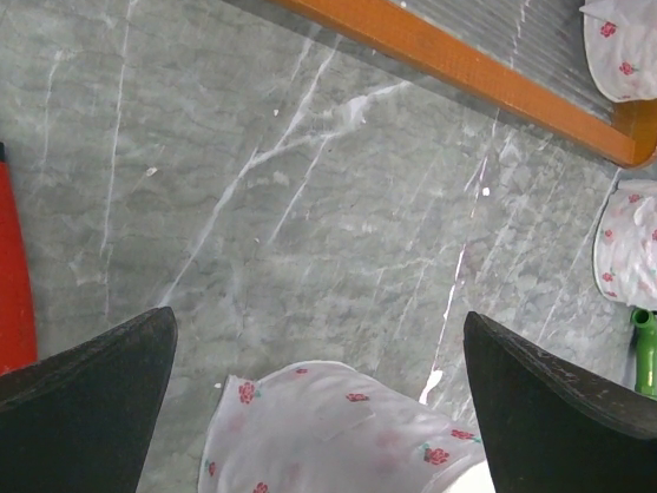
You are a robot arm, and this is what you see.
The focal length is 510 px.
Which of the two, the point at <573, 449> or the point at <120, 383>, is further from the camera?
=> The point at <120, 383>
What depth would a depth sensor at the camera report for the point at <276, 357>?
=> 24.8 cm
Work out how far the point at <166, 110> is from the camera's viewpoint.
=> 20.0 cm
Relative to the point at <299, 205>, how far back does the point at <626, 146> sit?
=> 15.3 cm
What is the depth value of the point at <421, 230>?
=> 29.9 cm
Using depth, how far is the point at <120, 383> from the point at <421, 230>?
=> 21.6 cm
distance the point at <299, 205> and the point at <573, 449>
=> 18.2 cm
